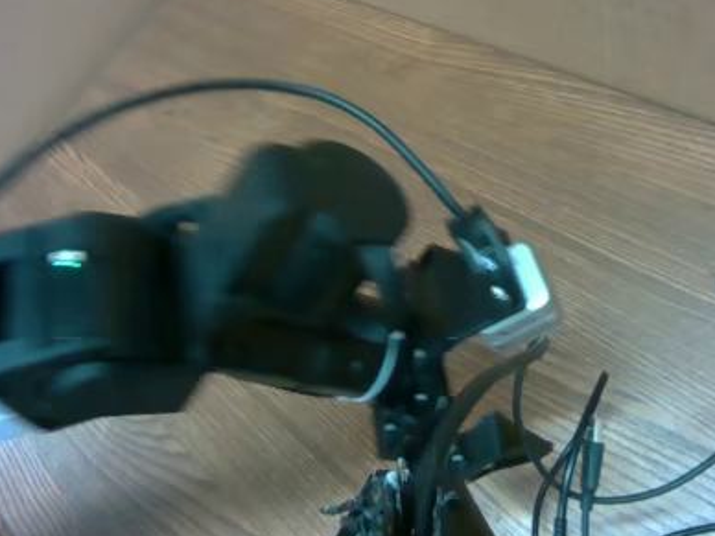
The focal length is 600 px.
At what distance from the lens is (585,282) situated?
505 millimetres

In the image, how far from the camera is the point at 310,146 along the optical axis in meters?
0.250

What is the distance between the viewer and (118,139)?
0.890 metres

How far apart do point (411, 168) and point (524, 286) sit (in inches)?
14.78

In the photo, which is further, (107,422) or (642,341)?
(107,422)

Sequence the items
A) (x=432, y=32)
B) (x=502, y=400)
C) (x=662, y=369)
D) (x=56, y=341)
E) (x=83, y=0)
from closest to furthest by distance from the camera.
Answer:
1. (x=56, y=341)
2. (x=662, y=369)
3. (x=502, y=400)
4. (x=432, y=32)
5. (x=83, y=0)

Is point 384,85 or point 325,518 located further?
point 384,85

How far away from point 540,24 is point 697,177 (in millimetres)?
217

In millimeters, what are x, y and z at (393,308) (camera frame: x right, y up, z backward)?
(19, -21, -309)

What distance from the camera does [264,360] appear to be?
282mm

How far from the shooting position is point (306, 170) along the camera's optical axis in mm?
238

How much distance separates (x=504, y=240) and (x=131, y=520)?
49.3 centimetres

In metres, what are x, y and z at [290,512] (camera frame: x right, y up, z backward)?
(-0.058, -0.217, -0.532)

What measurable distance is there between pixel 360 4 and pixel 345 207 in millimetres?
647

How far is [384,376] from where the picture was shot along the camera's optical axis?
30.9cm

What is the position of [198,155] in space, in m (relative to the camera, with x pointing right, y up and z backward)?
(-0.201, 0.144, -0.800)

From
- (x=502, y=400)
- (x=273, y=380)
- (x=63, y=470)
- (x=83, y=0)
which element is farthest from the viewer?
(x=83, y=0)

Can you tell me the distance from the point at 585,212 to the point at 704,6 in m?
0.190

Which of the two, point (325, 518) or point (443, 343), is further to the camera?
point (325, 518)

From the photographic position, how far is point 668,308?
46.5cm

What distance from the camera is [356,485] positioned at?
0.517 meters

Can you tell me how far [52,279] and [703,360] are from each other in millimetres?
437

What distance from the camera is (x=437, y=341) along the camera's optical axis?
309 millimetres
